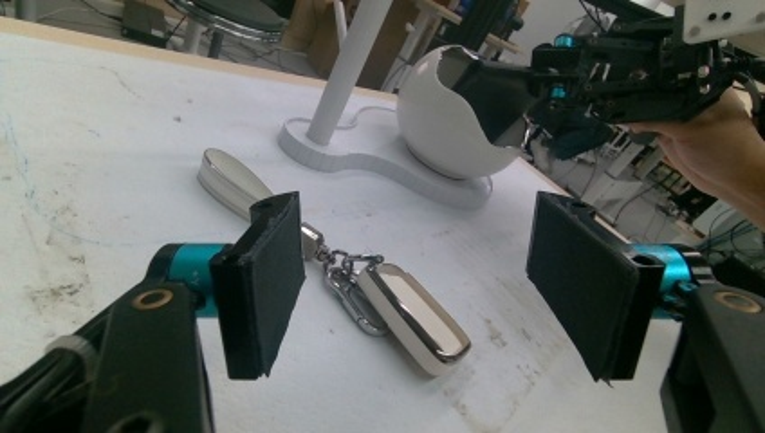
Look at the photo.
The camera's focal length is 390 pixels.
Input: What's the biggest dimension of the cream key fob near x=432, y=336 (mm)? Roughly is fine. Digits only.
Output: 66
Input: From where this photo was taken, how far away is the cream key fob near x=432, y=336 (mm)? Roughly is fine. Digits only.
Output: 192
